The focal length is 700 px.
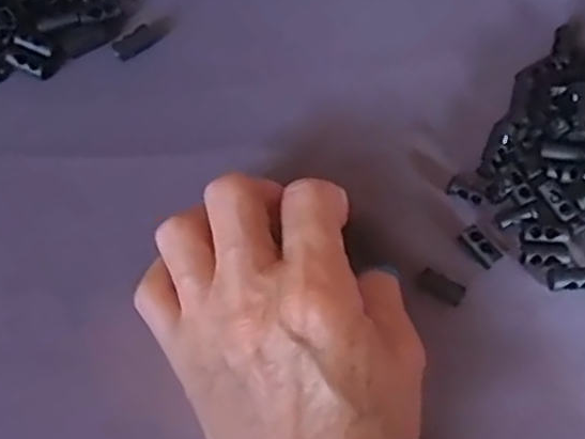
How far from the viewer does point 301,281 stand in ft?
0.745

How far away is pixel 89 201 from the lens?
0.295 meters

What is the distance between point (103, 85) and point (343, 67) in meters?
0.105

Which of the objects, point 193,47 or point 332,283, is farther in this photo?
point 193,47

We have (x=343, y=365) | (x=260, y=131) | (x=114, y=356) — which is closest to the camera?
(x=343, y=365)

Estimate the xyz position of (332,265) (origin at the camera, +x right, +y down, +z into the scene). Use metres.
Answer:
(0.013, 0.015, 0.233)

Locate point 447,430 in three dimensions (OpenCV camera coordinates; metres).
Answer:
(0.060, 0.082, 0.272)

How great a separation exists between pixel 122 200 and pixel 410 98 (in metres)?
0.131

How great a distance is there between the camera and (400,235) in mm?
290

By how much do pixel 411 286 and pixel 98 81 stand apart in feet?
0.521

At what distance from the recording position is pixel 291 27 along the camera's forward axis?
31.6cm

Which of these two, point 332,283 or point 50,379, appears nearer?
point 332,283

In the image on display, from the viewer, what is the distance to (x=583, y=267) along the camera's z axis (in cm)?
28.4

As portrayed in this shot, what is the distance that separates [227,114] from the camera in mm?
304

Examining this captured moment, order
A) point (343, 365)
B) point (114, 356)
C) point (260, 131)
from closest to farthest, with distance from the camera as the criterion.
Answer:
point (343, 365), point (114, 356), point (260, 131)

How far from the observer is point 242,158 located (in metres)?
0.299

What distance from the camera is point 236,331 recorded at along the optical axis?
23.3 cm

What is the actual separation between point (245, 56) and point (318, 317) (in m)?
0.139

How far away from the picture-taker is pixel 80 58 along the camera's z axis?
0.307 m

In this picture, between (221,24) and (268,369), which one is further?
(221,24)

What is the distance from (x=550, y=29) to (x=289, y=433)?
21.2 centimetres

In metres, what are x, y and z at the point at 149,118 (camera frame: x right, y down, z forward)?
(-0.062, -0.044, 0.304)
